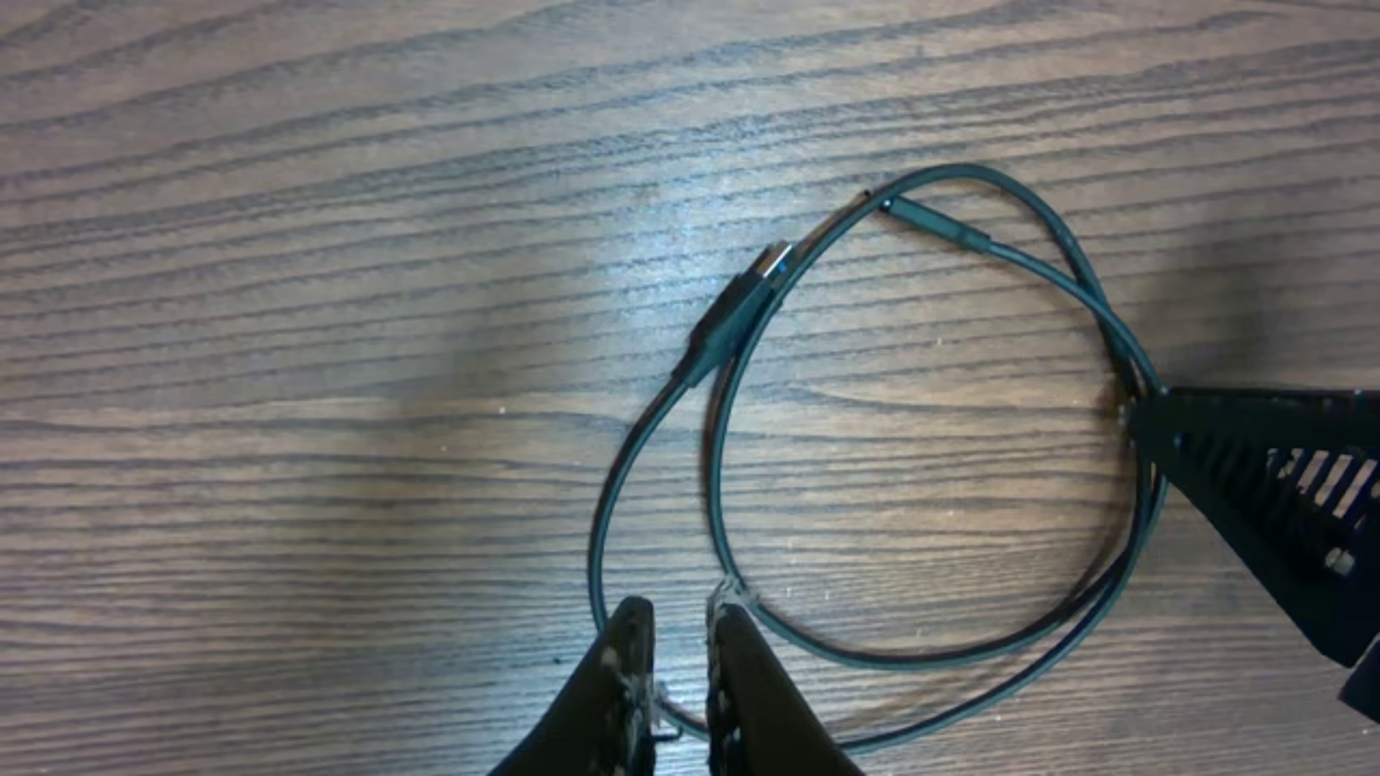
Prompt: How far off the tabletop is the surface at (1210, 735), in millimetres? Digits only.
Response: 0

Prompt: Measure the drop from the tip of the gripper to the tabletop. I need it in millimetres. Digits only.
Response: 116

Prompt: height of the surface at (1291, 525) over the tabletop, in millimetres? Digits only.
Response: 46

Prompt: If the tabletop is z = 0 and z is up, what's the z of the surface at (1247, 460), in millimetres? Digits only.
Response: 34

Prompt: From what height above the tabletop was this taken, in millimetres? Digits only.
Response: 207

